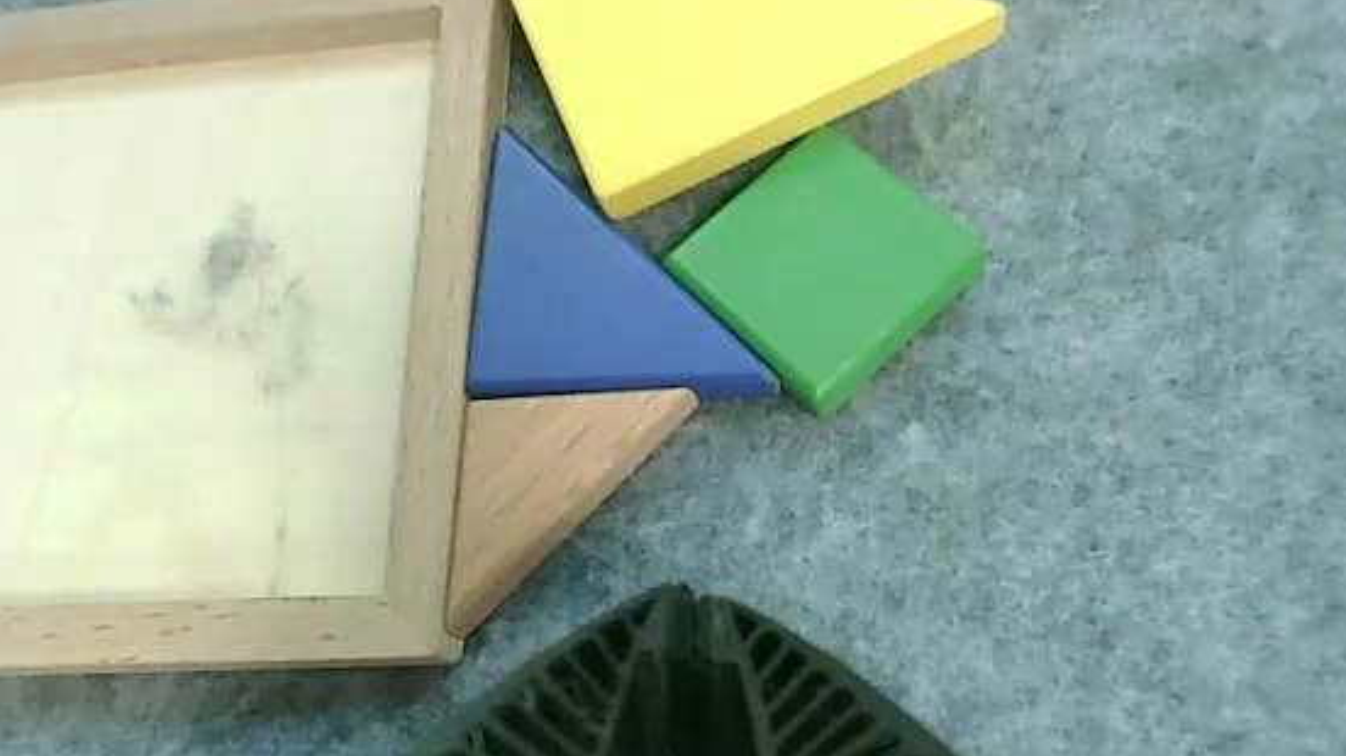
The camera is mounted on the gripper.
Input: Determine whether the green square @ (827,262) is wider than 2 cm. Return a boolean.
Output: true
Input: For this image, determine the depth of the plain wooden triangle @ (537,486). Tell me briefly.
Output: It's roughly 15.8 cm from the lens.
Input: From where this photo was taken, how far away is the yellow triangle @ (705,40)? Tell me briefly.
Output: Depth: 17.1 cm.
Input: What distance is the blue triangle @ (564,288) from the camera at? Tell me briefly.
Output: Depth: 16.8 cm.
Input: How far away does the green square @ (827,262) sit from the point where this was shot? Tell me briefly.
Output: 16.3 cm or so.
